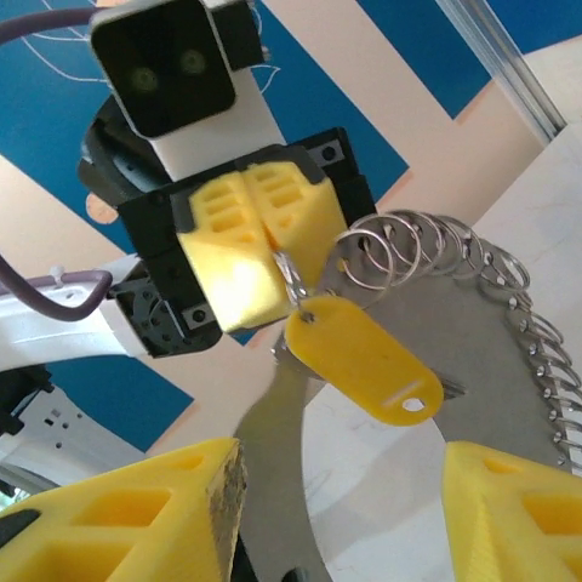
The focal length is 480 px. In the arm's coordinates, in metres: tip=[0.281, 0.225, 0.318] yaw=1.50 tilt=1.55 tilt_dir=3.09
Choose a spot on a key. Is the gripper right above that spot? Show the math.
Key: pixel (365, 359)
Spot straight below the gripper: below the image
Error right in the image: about 0.005 m
Error up in the image: about 0.032 m
Image right, in the arm's axes = (cos(yaw), sin(yaw)) = (cos(1.50), sin(1.50)) = (0.071, 0.997)
Image up, in the arm's axes = (-sin(yaw), cos(yaw)) = (-0.997, 0.071)
Move = error right * image right + error up * image up = 0.005 * (0.071, 0.997) + 0.032 * (-0.997, 0.071) = (-0.032, 0.007) m
New position = tip + move = (0.281, 0.225) + (-0.032, 0.007) = (0.249, 0.232) m
Distance to move = sqrt((-0.032)^2 + 0.007^2) = 0.033 m
Lined up (within 0.02 m)? 0.033 >= 0.02, so no
